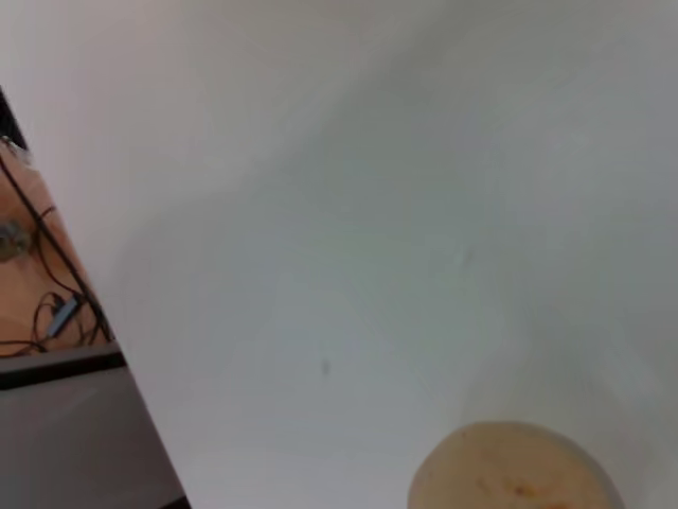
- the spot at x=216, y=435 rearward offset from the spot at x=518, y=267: 5.7 cm.
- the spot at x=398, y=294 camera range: 23.0 cm.
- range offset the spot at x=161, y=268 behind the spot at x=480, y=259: 6.4 cm.
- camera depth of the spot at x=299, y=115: 24.9 cm.
